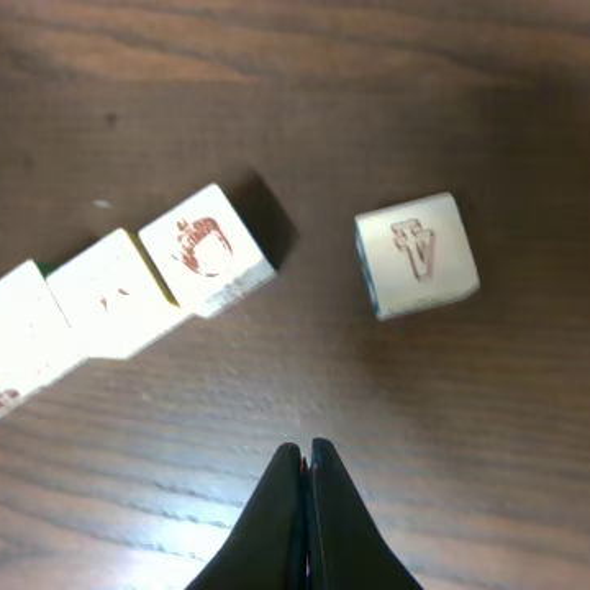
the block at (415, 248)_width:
3.1 cm
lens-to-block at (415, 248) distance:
15.7 cm
